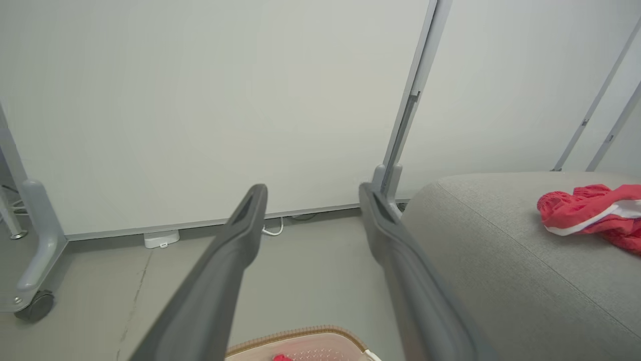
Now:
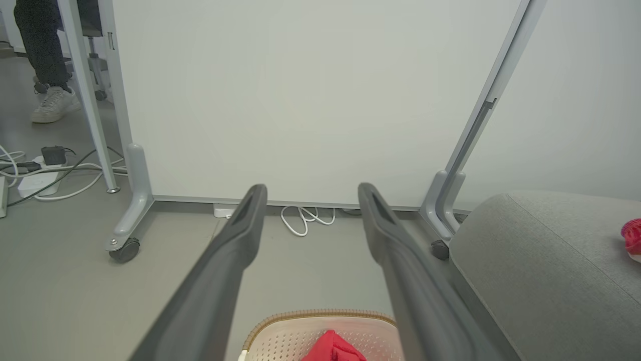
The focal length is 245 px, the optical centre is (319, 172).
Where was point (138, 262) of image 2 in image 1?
[55, 319]
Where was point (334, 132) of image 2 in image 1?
[266, 140]
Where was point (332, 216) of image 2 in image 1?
[280, 225]
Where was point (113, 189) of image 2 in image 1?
[18, 234]
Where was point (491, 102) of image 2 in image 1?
[415, 95]
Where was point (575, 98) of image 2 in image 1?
[488, 84]
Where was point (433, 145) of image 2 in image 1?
[369, 141]
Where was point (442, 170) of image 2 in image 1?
[381, 164]
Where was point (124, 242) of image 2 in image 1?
[32, 298]
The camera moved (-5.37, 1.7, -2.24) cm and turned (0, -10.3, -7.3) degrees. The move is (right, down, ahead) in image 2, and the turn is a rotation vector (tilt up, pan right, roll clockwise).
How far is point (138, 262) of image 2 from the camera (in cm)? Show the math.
Same point in image 1: (55, 319)
Lens distortion: too large to triangulate
Estimated depth ≈ 61.2 cm
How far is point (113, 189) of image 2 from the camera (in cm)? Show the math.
Same point in image 1: (18, 234)
Lens distortion: too large to triangulate
Estimated depth ≈ 83.1 cm
